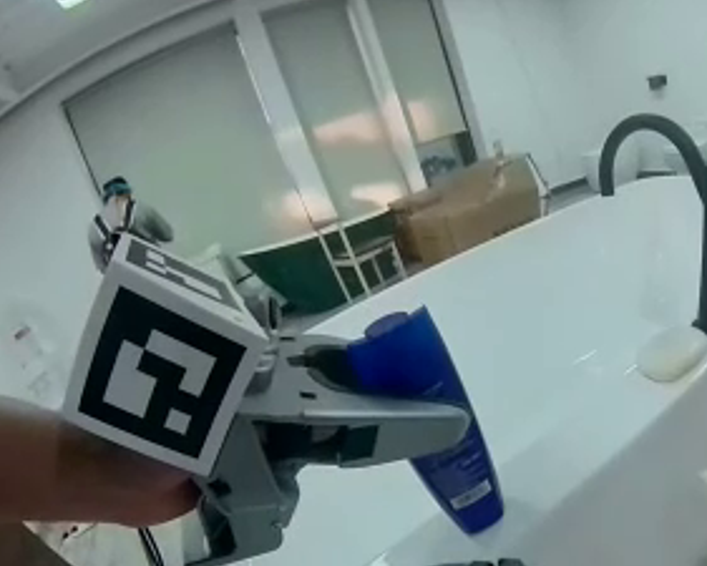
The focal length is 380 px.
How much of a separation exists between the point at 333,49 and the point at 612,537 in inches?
163.18

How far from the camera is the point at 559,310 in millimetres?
996

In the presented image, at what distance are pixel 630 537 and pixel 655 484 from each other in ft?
0.234

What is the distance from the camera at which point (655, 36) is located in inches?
105.68

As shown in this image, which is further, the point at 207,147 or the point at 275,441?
the point at 207,147

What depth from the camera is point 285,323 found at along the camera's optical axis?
3460 millimetres

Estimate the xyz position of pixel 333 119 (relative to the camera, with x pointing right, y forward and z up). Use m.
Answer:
(-0.241, 3.707, 1.516)

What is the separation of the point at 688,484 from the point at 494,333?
680 mm

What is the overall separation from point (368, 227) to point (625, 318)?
7.902ft

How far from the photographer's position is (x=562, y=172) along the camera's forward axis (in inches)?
157.32

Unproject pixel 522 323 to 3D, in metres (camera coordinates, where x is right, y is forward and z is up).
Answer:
(0.454, 0.974, -0.100)

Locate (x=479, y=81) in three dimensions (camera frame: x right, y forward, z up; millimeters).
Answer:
(1128, 3711, 2113)

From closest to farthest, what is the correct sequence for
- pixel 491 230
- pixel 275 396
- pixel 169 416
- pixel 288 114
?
pixel 169 416 < pixel 275 396 < pixel 491 230 < pixel 288 114

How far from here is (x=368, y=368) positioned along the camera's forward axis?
217 millimetres

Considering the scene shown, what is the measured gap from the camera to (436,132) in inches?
153.41

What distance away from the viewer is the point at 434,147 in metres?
3.930

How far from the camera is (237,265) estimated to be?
3736 millimetres

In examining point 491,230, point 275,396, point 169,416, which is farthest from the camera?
point 491,230

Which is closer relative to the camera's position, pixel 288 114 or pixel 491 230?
pixel 491 230

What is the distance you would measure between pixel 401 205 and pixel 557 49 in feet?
8.772

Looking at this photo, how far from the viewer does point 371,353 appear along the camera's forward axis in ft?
0.705

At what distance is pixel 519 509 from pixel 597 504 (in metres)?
0.080
